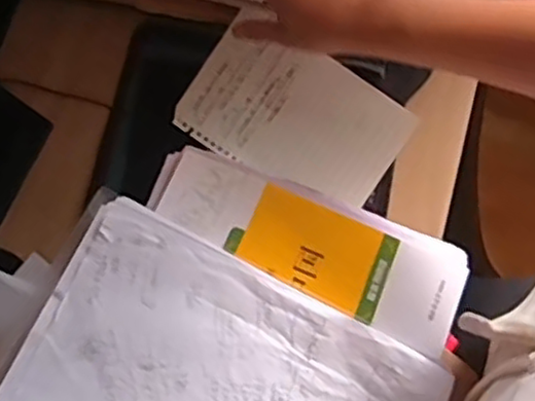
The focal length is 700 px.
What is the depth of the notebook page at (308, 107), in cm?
68.3
